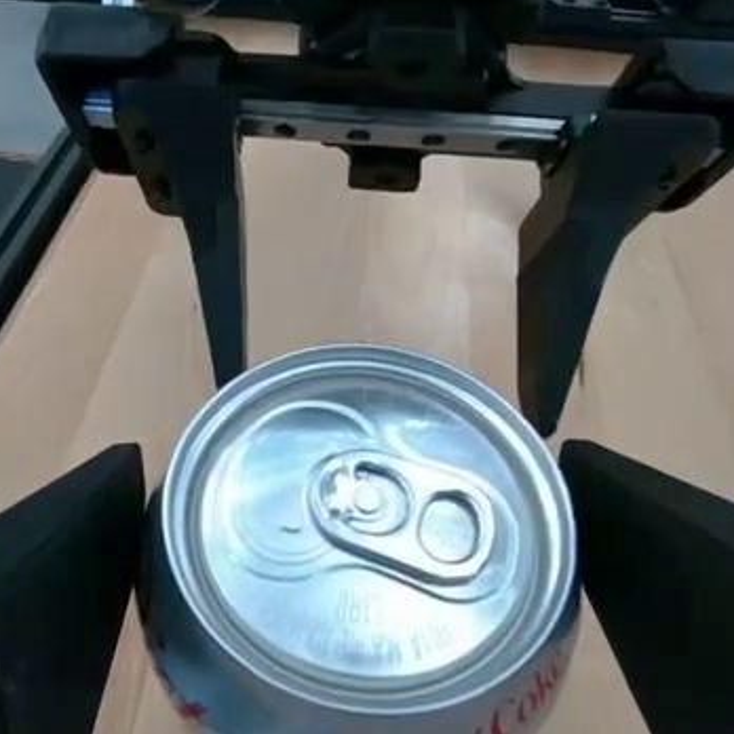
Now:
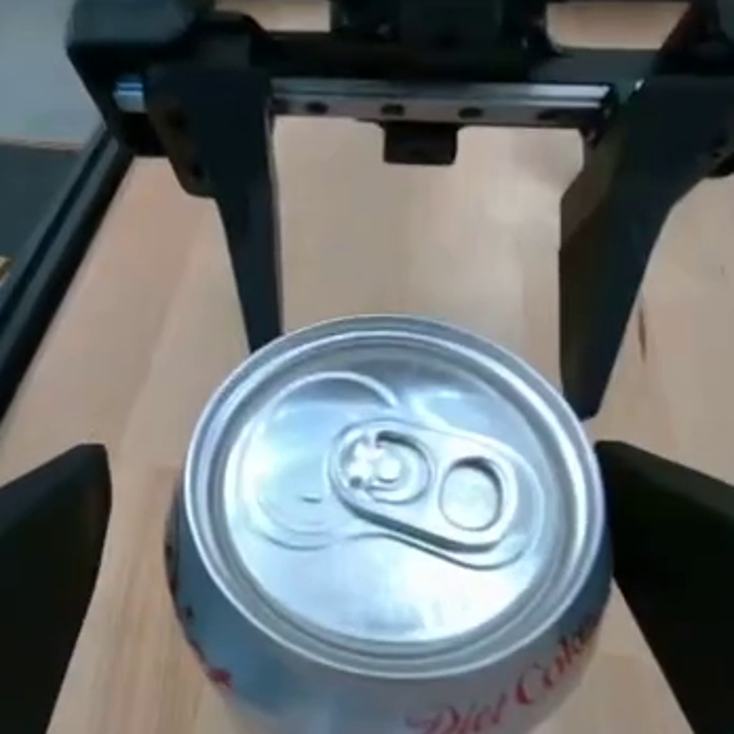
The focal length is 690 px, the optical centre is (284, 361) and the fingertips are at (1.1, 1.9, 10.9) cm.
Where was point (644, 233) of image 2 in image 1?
[598, 261]
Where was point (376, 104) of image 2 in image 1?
[342, 128]
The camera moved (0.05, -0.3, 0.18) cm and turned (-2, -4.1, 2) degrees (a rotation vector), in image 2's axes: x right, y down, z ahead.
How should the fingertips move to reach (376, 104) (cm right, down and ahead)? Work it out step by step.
Same point in image 1: (342, 128)
Lens distortion: small, but the shift is too small to rely on once the turn is undone
Depth by eye: about 17.8 cm
Right of the camera = (x - centre x) * depth / focal length = (376 - 284) * 17.8 / 690 = 2.4 cm
Down from the camera = (y - centre y) * depth / focal length = (104 - 361) * 17.8 / 690 = -6.6 cm
Offset = (right, down, depth) - fingertips = (2.4, -6.6, 17.8) - (1.1, 1.9, 10.9) = (1.3, -8.5, 6.9) cm
Between the fingers? no
